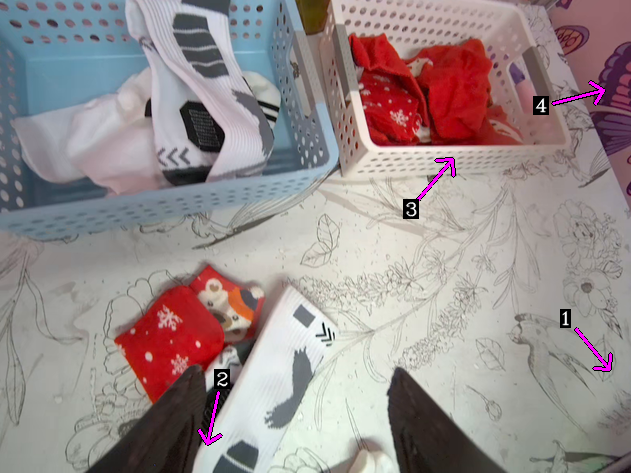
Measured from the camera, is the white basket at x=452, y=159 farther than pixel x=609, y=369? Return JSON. {"answer": false}
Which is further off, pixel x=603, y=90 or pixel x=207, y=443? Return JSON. {"answer": "pixel x=603, y=90"}
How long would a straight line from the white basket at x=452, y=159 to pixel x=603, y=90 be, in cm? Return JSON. {"answer_cm": 47.3}
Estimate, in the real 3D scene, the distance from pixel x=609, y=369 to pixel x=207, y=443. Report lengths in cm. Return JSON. {"answer_cm": 53.5}
